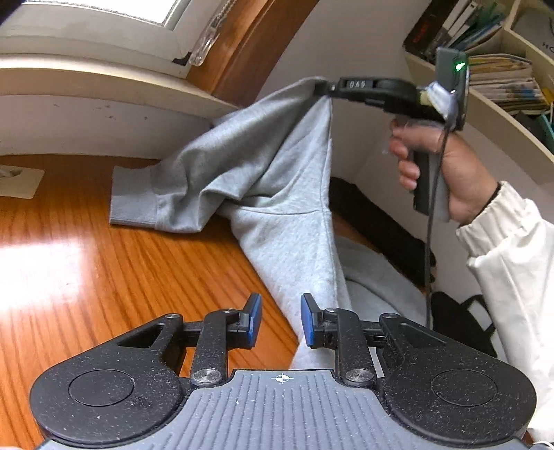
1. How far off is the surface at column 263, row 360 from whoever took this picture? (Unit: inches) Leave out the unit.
7.7
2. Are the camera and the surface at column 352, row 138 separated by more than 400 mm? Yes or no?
Yes
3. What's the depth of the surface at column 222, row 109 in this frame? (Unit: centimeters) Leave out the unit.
32.1
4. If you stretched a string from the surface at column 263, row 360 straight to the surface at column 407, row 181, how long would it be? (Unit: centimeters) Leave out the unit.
22.5
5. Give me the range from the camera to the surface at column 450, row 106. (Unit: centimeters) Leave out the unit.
17.2
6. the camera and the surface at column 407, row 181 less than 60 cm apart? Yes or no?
Yes
